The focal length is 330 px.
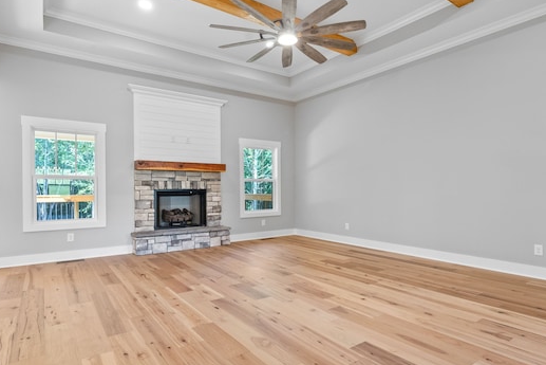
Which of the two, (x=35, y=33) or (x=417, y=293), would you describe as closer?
(x=417, y=293)

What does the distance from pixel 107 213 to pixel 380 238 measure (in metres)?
4.48

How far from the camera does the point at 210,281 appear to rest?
3721mm

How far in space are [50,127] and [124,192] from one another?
1363 mm

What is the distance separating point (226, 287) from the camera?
3510 millimetres

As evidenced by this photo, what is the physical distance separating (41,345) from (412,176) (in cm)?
479

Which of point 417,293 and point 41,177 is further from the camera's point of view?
point 41,177

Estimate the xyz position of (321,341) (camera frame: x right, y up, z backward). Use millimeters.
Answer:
(337, -1091, -2226)

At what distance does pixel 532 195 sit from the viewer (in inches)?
146

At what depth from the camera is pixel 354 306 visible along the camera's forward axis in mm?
2872

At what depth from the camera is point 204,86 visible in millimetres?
6273

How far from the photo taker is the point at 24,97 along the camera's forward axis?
15.8ft

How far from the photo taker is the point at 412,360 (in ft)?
6.42

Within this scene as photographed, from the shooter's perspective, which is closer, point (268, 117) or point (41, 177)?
point (41, 177)

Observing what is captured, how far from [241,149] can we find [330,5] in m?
3.94

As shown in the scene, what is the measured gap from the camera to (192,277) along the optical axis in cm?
391

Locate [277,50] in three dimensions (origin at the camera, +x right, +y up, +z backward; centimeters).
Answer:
(8, 217, -544)

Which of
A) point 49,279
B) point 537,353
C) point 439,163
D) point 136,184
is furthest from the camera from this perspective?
point 136,184

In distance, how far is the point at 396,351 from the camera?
206cm

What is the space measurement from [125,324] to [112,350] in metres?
0.44

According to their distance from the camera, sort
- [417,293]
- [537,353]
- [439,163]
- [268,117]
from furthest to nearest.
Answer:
[268,117] > [439,163] > [417,293] > [537,353]

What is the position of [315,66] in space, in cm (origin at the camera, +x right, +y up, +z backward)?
(78, 212, -598)

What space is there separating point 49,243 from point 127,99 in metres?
2.49
